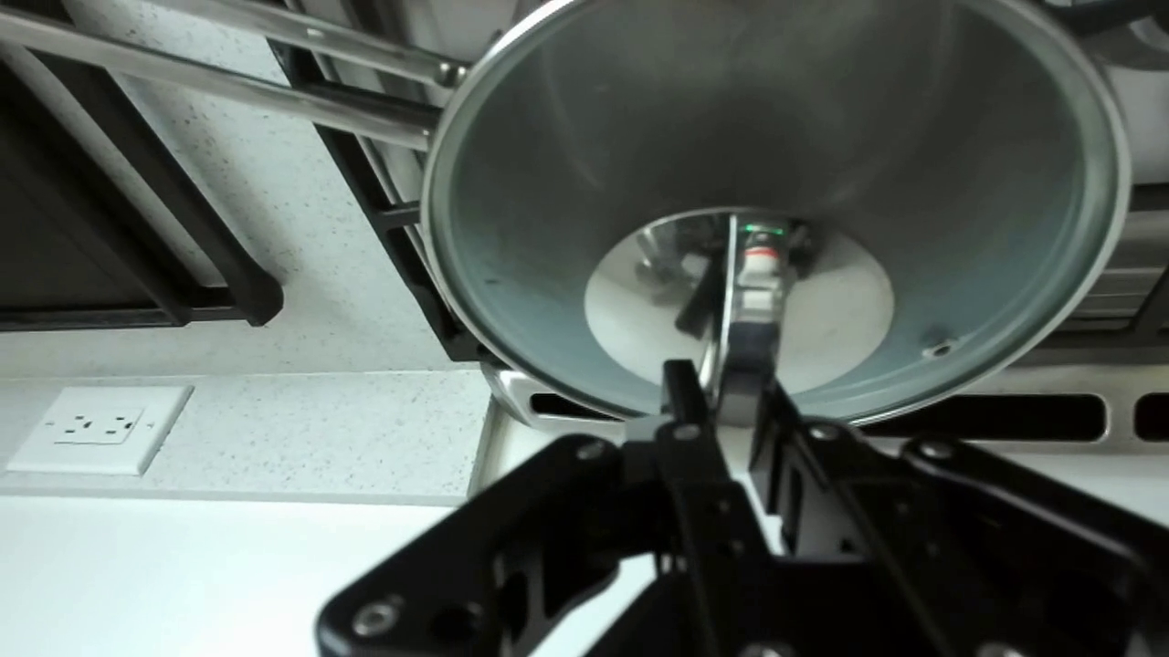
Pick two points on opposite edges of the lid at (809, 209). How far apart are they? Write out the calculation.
True span ≈ 16.3 cm
Edges: (430, 209), (1116, 209)
Apparent span = 1116 − 430 = 686 px
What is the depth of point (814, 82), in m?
0.149
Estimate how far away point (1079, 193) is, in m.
0.155
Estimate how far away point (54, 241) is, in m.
0.406
